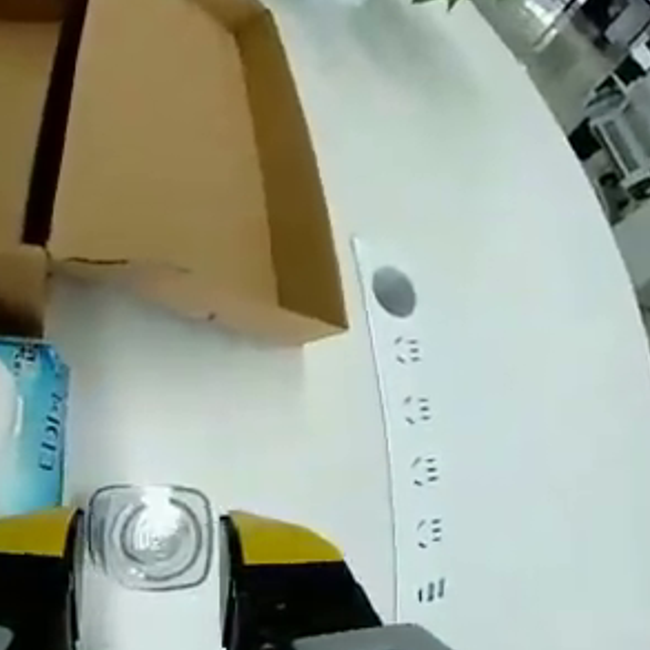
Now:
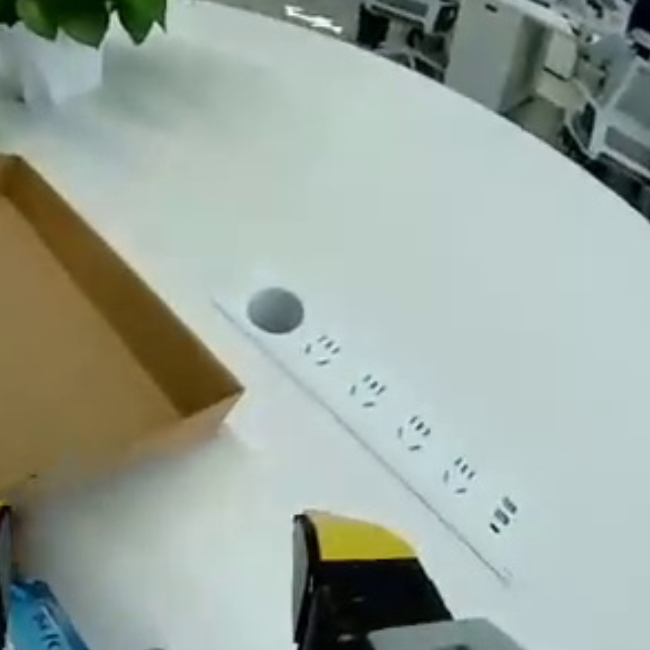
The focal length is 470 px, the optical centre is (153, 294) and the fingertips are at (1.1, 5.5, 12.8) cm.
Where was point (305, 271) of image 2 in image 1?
[433, 278]
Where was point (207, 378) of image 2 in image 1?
[324, 295]
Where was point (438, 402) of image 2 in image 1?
[456, 459]
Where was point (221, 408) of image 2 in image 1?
[316, 329]
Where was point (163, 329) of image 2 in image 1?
[313, 228]
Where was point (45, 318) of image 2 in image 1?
[221, 152]
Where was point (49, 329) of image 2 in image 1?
[220, 163]
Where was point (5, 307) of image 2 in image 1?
[195, 119]
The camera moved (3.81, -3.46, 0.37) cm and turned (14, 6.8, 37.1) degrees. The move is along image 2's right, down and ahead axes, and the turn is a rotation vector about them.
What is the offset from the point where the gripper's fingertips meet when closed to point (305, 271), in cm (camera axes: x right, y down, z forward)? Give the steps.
In image 1: (433, 278)
Lens distortion: too large to triangulate
Estimated depth ≈ 35.1 cm
Right of the camera ≈ 11.7 cm
Down from the camera ≈ -1.8 cm
From the fingertips = (right, down, depth) − fingertips = (11.7, -1.8, 35.1) − (1.1, 5.5, 12.8) = (10.6, -7.3, 22.3) cm
Between the fingers? no
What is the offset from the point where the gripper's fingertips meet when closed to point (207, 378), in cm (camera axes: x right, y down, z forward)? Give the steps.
In image 1: (324, 295)
Lens distortion: too large to triangulate
Estimated depth ≈ 25.5 cm
Right of the camera = (x − centre x) × depth / focal length = (207 − 153) × 25.5 / 470 = 2.9 cm
Down from the camera = (y − centre y) × depth / focal length = (378 − 294) × 25.5 / 470 = 4.6 cm
From the fingertips = (right, down, depth) − fingertips = (2.9, 4.6, 25.5) − (1.1, 5.5, 12.8) = (1.8, -0.9, 12.7) cm
Between the fingers? no
